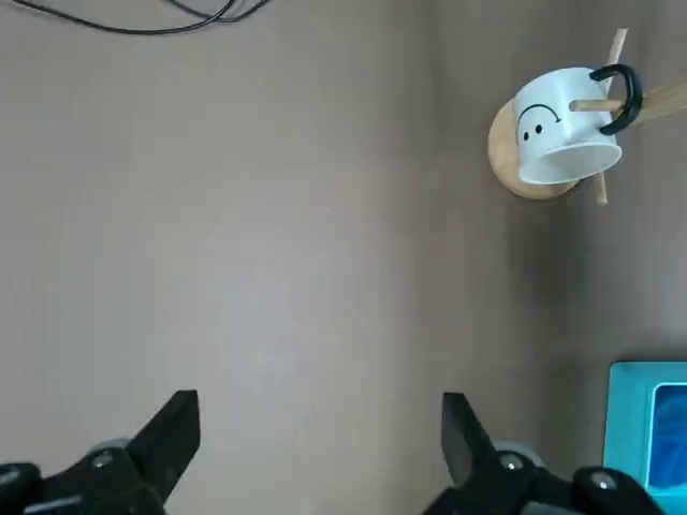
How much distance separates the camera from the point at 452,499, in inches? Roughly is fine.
Approximately 3 in.
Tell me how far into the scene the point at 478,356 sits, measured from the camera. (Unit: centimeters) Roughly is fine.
Somewhere near 63 cm.
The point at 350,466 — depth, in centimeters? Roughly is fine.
Its depth is about 65 cm.
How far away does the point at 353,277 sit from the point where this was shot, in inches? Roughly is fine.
It's roughly 24 in from the lens.
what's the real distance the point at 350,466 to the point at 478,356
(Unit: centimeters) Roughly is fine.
I get 26 cm.
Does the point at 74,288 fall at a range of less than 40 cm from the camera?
no
